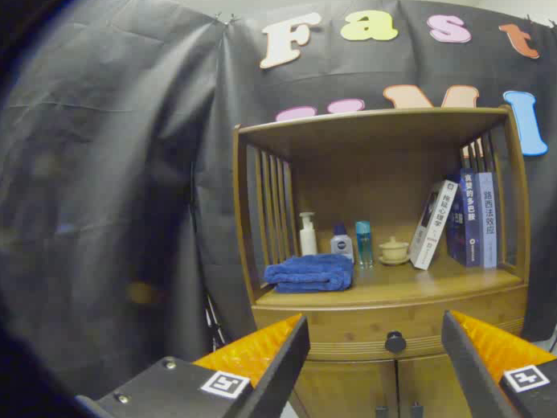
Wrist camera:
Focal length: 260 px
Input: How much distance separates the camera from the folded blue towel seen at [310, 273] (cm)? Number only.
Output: 51.2
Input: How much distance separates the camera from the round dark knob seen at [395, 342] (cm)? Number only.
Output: 34.9
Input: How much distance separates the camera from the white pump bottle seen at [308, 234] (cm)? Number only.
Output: 73.4
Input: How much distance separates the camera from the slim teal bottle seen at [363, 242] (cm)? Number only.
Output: 68.4
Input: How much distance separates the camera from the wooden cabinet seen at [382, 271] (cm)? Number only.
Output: 59.1
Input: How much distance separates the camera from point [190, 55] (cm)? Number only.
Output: 85.2
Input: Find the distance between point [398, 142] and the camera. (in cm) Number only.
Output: 61.9
